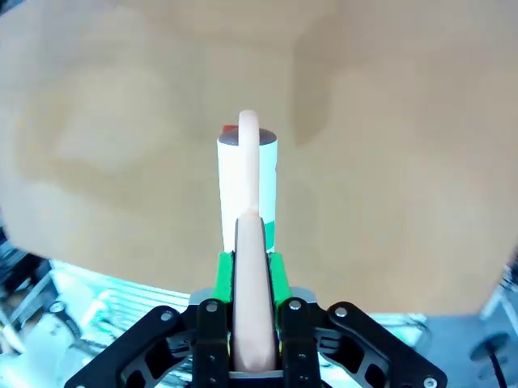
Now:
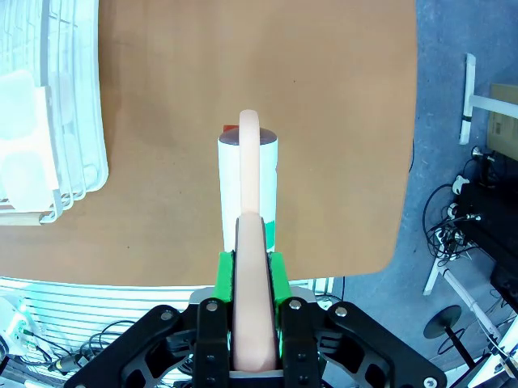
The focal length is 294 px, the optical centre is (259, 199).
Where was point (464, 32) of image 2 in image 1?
out of view
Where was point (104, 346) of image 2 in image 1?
hidden
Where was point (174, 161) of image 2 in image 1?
[322, 197]
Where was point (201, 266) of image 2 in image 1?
[323, 294]
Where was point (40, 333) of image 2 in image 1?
[116, 322]
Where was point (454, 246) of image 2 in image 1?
[515, 277]
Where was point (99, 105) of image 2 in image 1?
hidden
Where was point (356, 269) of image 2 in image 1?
[455, 310]
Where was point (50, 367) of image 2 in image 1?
hidden
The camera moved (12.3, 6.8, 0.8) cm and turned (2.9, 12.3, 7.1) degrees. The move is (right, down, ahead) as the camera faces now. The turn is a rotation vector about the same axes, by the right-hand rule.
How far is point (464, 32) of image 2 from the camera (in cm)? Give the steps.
Same point in image 1: out of view, so can't triangulate
Depth ≈ 99.7 cm
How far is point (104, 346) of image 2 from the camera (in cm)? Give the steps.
Same point in image 1: hidden, so can't triangulate
Depth ≈ 67.0 cm
